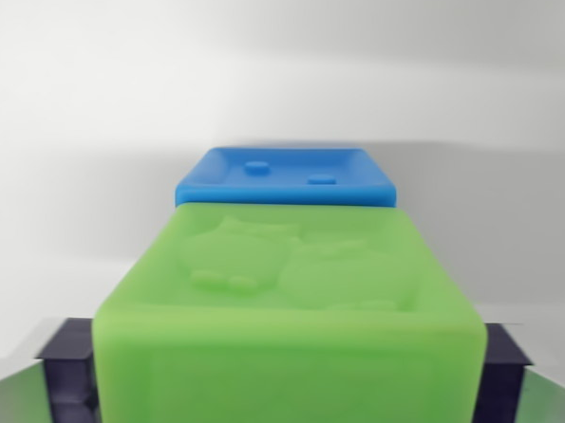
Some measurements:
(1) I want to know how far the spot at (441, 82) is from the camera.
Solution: It's 15.7 centimeters away.
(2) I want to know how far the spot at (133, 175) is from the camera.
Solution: It's 17.0 centimeters away.
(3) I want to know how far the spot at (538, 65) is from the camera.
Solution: It's 15.5 centimeters away.
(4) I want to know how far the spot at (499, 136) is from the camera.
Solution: It's 16.2 centimeters away.
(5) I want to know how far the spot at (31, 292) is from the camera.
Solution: It's 18.5 centimeters away.
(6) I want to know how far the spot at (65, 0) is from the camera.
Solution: It's 15.4 centimeters away.
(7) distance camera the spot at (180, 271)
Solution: About 8.1 centimeters.
